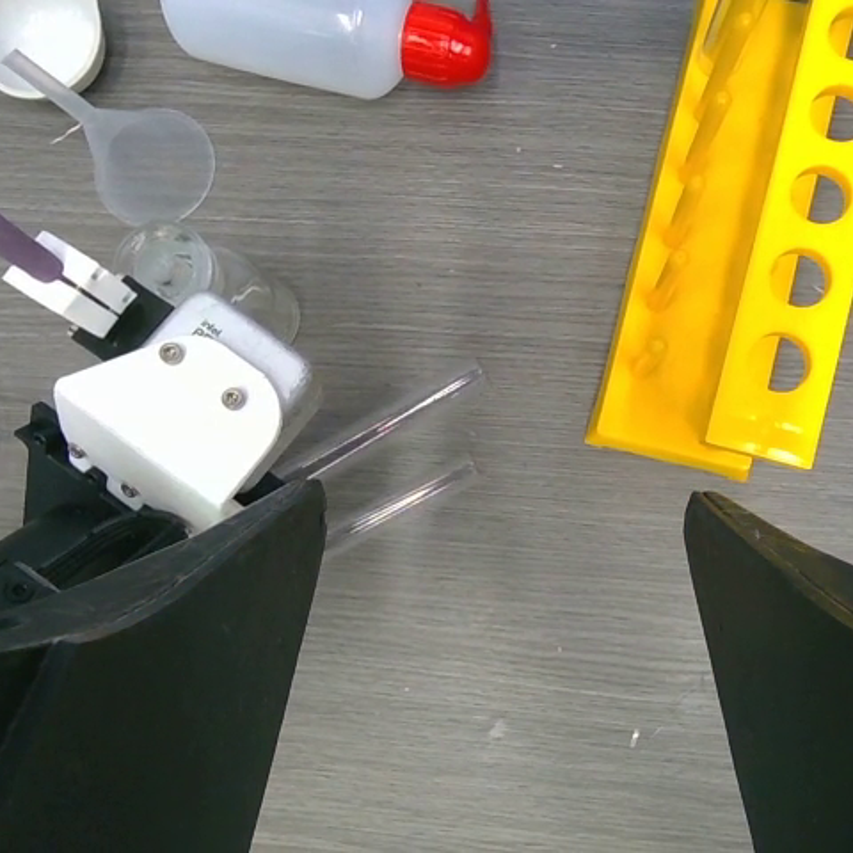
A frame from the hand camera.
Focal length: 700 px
**Distance from the jaw tips to the small white dish near (59,34) along the approach axis?
(A) 258 centimetres
(B) 60 centimetres
(C) 125 centimetres
(D) 29 centimetres**
(D)

**Given the gripper's current pointing direction, how far ahead of the fingertips is the yellow holed rack near (686,398)?
(A) 13 centimetres
(B) 21 centimetres**
(A)

**how far left or right do the fingers have to go to be in line with the small white dish near (59,34)
(A) left: 23 centimetres
(B) right: 23 centimetres**
(A)

**Does the yellow holed rack near (686,398) lie on the left-hand or right-hand side of the gripper?
(A) left
(B) right**
(B)

